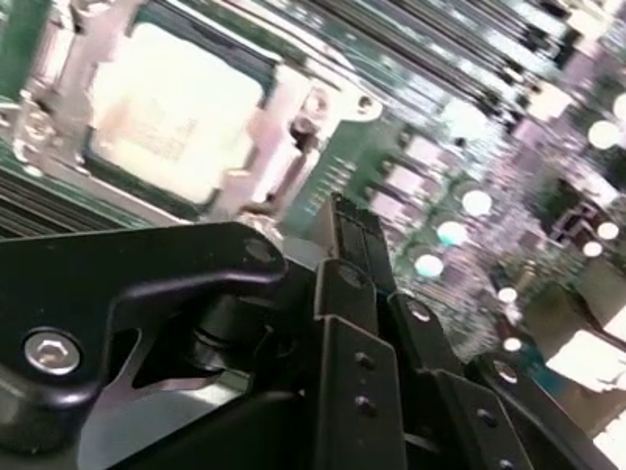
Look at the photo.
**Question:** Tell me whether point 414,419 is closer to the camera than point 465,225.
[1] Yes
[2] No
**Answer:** 1

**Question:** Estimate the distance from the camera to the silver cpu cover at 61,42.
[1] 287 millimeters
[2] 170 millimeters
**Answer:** 2

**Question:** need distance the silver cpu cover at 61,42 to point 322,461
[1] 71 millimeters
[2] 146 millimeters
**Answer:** 2

